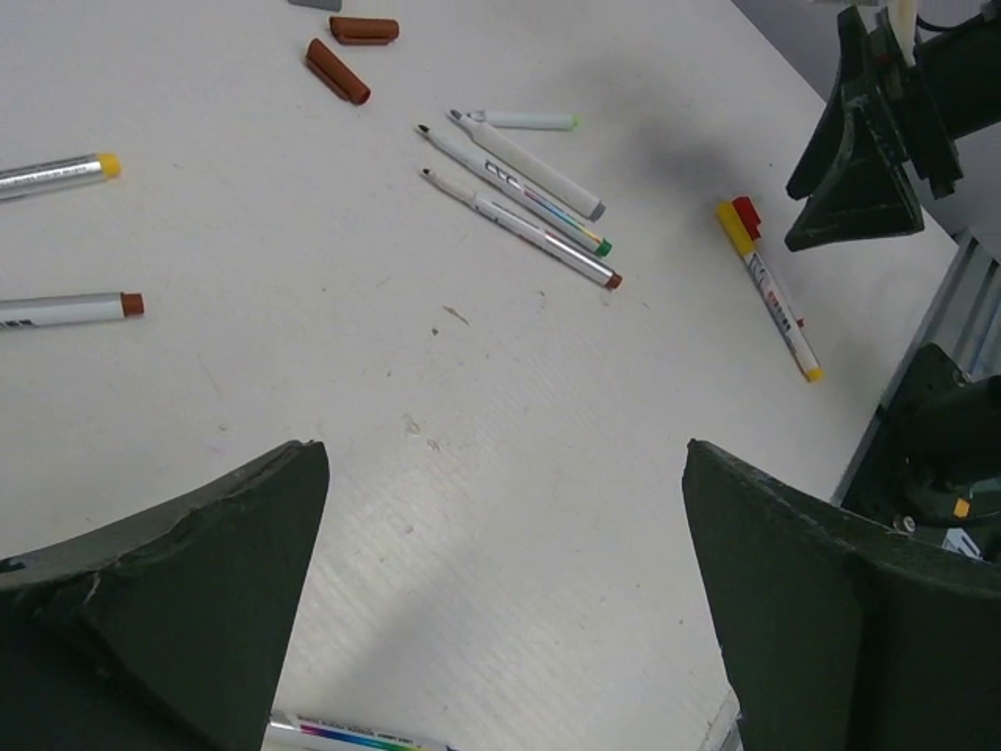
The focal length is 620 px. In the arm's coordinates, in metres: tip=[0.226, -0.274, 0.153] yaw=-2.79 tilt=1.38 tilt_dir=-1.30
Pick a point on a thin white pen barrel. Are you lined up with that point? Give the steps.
Thin white pen barrel: at (39, 179)
Going straight down, the gripper lands at: (376, 559)
Gap right in the picture: about -0.164 m
Gap up in the picture: about 0.140 m
Picture right, in the arm's axes = (cos(yaw), sin(yaw)) = (cos(-2.79), sin(-2.79)) = (-0.939, -0.344)
Picture up, in the arm's axes = (-sin(yaw), cos(yaw)) = (0.344, -0.939)
Move = gap right * picture right + gap up * picture up = -0.164 * (-0.939, -0.344) + 0.140 * (0.344, -0.939) = (0.202, -0.075) m
Goal = tip + move = (0.226, -0.274) + (0.202, -0.075) = (0.428, -0.349) m
Distance to move = sqrt(0.202^2 + (-0.075)^2) = 0.215 m
Lined up (within 0.02 m)? 0.215 >= 0.02, so no
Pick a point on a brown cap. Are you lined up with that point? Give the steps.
Brown cap: at (324, 63)
Going straight down, the gripper lands at: (376, 559)
Gap right in the picture: about -0.064 m
Gap up in the picture: about 0.262 m
Picture right, in the arm's axes = (cos(yaw), sin(yaw)) = (cos(-2.79), sin(-2.79)) = (-0.939, -0.344)
Picture up, in the arm's axes = (-sin(yaw), cos(yaw)) = (0.344, -0.939)
Move = gap right * picture right + gap up * picture up = -0.064 * (-0.939, -0.344) + 0.262 * (0.344, -0.939) = (0.150, -0.224) m
Goal = tip + move = (0.226, -0.274) + (0.150, -0.224) = (0.376, -0.498) m
Distance to move = sqrt(0.150^2 + (-0.224)^2) = 0.270 m
Lined up (within 0.02 m)? 0.270 >= 0.02, so no
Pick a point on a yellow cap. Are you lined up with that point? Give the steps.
Yellow cap: at (110, 163)
Going straight down, the gripper lands at: (376, 559)
Gap right in the picture: about -0.141 m
Gap up in the picture: about 0.156 m
Picture right, in the arm's axes = (cos(yaw), sin(yaw)) = (cos(-2.79), sin(-2.79)) = (-0.939, -0.344)
Picture up, in the arm's axes = (-sin(yaw), cos(yaw)) = (0.344, -0.939)
Move = gap right * picture right + gap up * picture up = -0.141 * (-0.939, -0.344) + 0.156 * (0.344, -0.939) = (0.186, -0.098) m
Goal = tip + move = (0.226, -0.274) + (0.186, -0.098) = (0.412, -0.372) m
Distance to move = sqrt(0.186^2 + (-0.098)^2) = 0.210 m
Lined up (within 0.02 m)? 0.210 >= 0.02, so no
